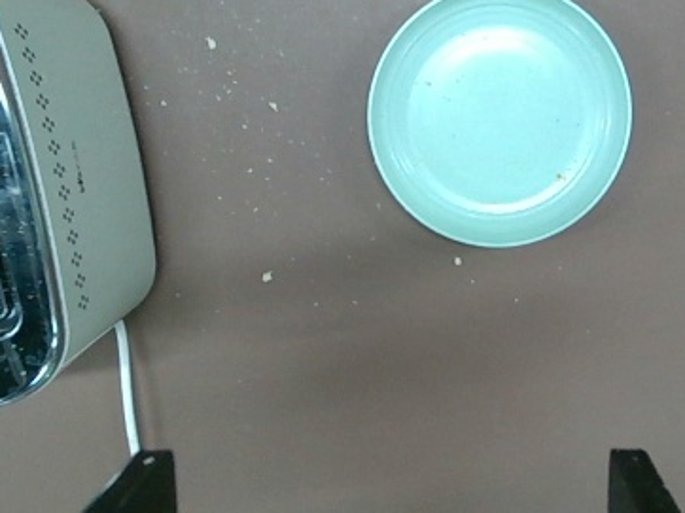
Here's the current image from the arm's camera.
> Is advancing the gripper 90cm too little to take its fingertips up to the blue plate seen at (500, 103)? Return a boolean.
false
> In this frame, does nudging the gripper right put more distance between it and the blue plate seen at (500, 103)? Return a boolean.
false
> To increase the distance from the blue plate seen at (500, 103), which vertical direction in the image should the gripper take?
down
